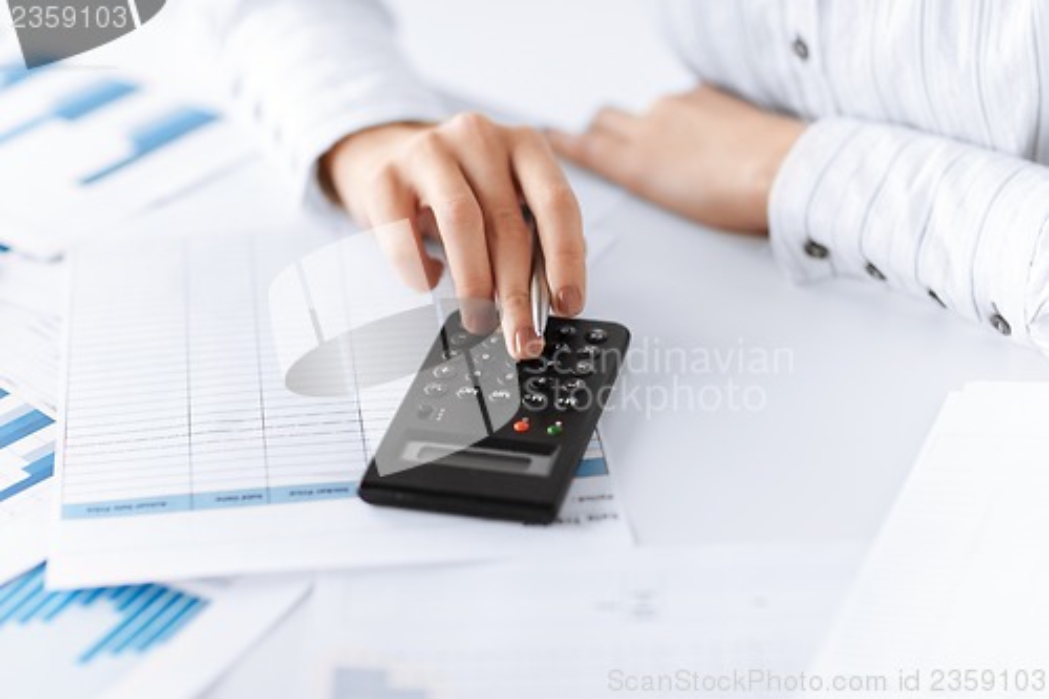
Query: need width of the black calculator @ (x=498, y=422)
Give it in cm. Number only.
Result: 8.4
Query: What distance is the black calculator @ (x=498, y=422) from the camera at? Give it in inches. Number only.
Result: 29.5
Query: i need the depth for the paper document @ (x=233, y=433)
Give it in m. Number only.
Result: 0.771
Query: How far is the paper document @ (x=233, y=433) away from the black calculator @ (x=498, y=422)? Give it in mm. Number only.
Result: 108
